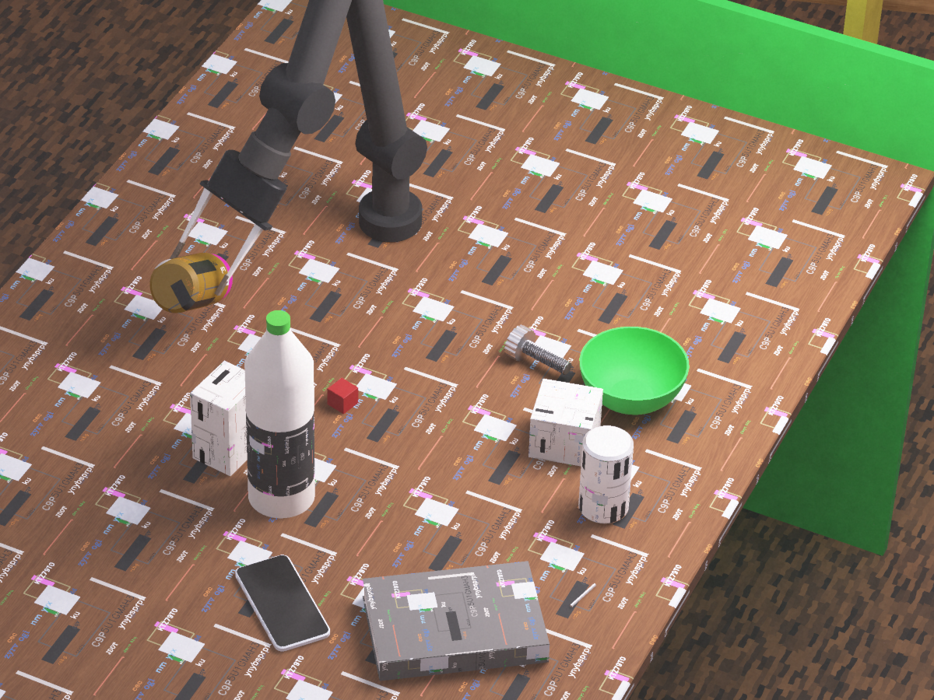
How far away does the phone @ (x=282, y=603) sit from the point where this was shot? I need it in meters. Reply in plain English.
About 4.18 m.
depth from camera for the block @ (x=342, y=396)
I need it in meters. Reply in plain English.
About 4.44 m from the camera.
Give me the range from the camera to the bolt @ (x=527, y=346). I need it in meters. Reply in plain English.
I'd say 4.52 m.
